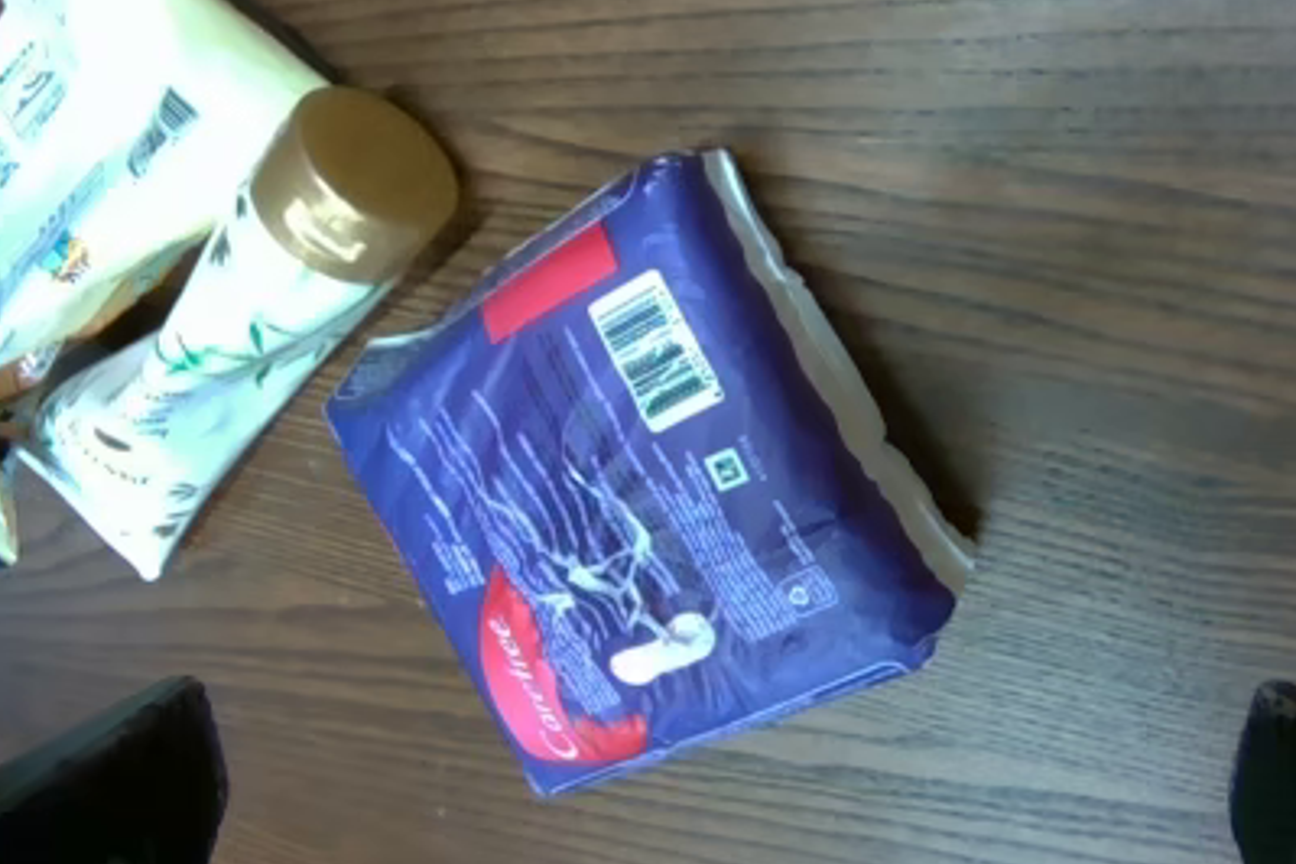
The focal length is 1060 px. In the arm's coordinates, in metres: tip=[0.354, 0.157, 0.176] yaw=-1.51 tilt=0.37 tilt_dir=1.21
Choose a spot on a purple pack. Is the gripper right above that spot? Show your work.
Purple pack: pixel (631, 475)
Where the gripper would land: (972, 302)
Offset right in the picture ≈ -0.065 m
Offset up in the picture ≈ -0.032 m
Picture right, in the arm's axes = (cos(yaw), sin(yaw)) = (cos(-1.51), sin(-1.51)) = (0.061, -0.998)
Picture up, in the arm's axes = (-sin(yaw), cos(yaw)) = (0.998, 0.061)
Move = offset right · picture right + offset up · picture up = -0.065 · (0.061, -0.998) + (-0.032) · (0.998, 0.061) = (-0.036, 0.063) m
Target = tip + move = (0.354, 0.157) + (-0.036, 0.063) = (0.318, 0.220) m
Length of the move = √((-0.036)² + 0.063²) = 0.073 m
Lined up (within 0.02 m)? 0.073 ≥ 0.02, so no
